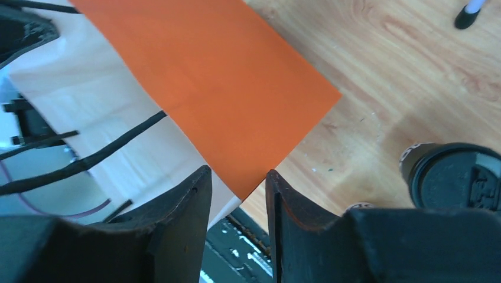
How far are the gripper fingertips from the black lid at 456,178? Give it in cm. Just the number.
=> 22.9
